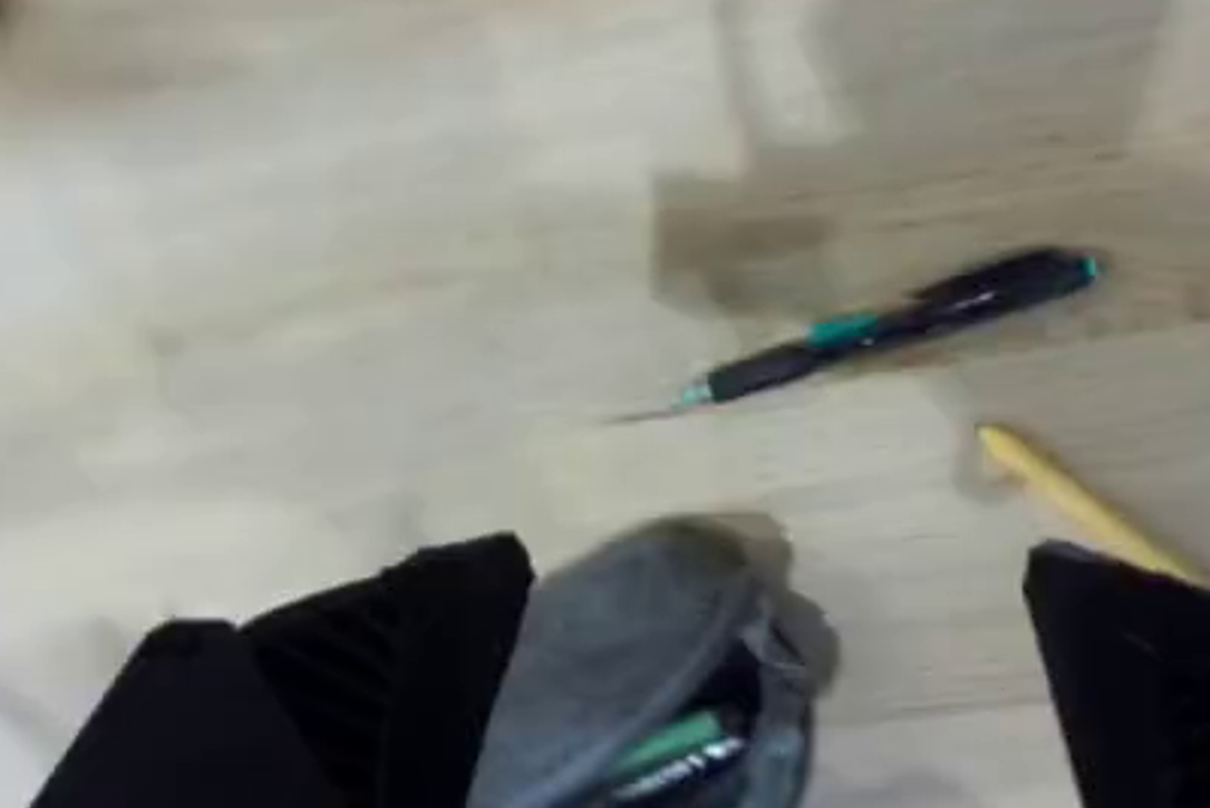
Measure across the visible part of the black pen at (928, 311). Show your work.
Actual size ≈ 14.0 cm
Opposite edges: (681, 394), (1091, 257)
Apparent size = √((1091 - 681)² + (394 - 257)²) = 432 px
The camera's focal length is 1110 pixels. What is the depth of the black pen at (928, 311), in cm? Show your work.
Distance from the camera = focal length · actual size / apparent size = 1110 · 14.0 / 432 = 36.0 cm
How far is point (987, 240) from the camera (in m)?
0.348
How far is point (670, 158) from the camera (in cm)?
35.0
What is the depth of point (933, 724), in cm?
42.3
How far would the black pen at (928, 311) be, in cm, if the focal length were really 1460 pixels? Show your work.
Distance from the camera = focal length · actual size / apparent size = 1460 · 14.0 / 432 = 47.3 cm
